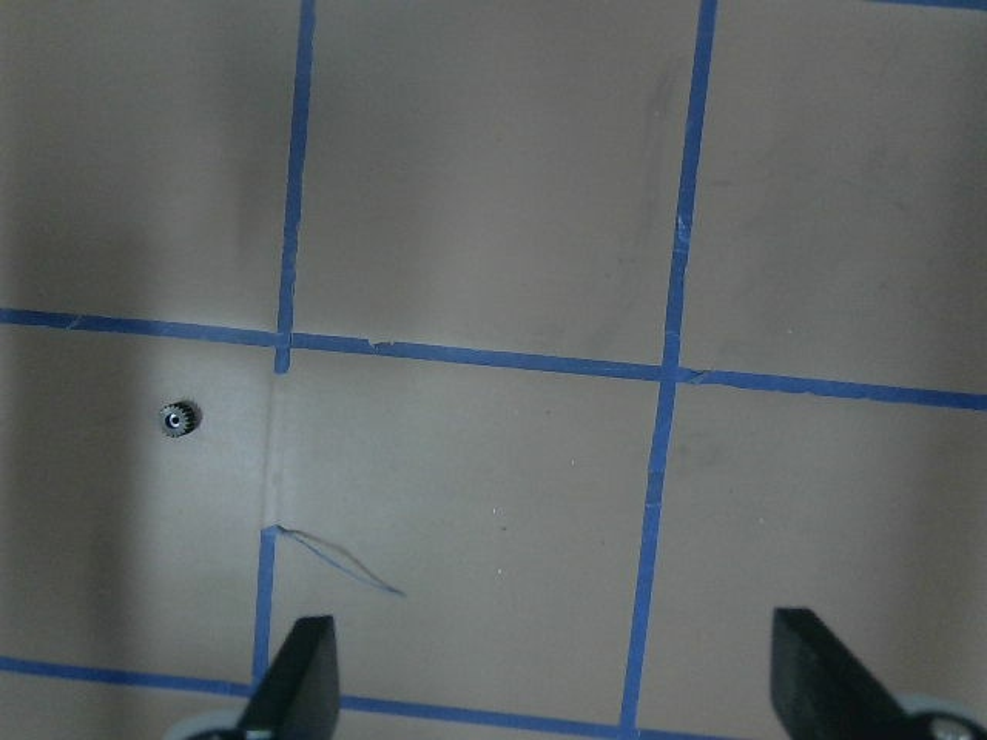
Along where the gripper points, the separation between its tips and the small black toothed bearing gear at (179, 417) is 30 centimetres.
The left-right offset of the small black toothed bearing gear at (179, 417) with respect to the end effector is 22 centimetres to the left.
